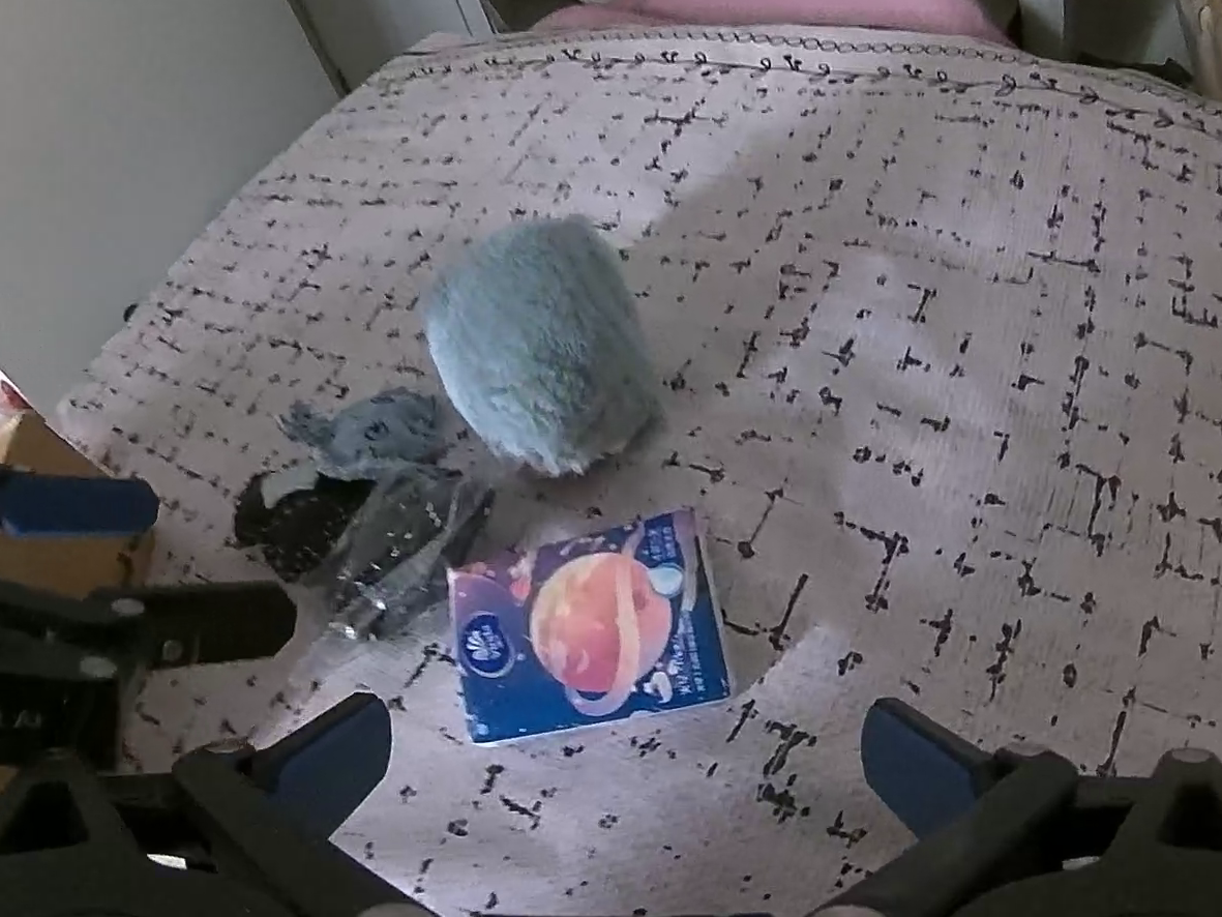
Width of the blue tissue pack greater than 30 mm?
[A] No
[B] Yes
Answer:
[B]
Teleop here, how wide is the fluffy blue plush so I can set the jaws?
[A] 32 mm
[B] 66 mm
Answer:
[B]
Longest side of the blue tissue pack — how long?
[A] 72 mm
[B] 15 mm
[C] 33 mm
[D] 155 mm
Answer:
[A]
